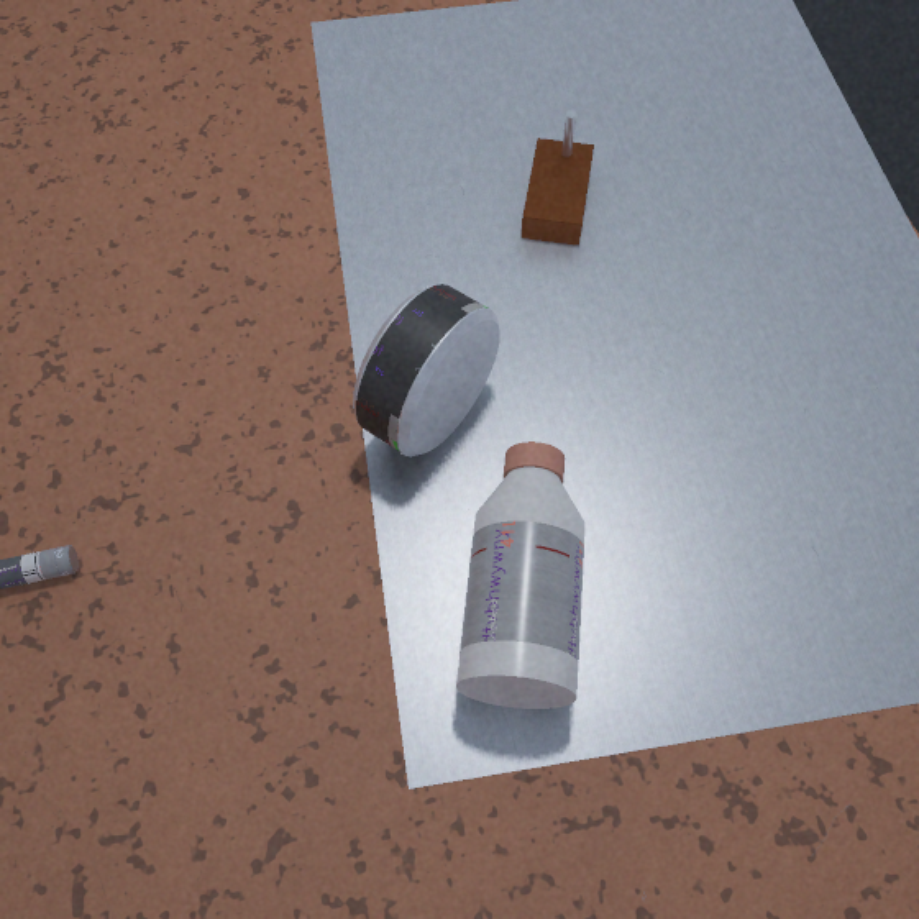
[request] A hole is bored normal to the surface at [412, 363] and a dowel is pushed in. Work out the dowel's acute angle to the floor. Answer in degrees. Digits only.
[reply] 61
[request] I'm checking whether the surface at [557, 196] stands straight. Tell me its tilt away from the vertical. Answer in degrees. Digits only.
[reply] 90
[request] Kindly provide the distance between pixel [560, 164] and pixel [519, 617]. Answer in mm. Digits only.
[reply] 309
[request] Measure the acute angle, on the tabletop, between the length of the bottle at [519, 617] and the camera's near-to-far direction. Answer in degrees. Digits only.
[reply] 7
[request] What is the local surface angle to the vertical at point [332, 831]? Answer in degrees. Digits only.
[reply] 90
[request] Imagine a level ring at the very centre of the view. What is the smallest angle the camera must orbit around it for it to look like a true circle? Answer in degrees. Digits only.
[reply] 29
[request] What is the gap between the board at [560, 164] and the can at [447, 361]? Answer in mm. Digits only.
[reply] 96
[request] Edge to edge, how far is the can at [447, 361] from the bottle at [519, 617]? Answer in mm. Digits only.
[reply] 37
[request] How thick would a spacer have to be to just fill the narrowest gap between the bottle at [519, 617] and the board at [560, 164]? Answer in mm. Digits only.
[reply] 165
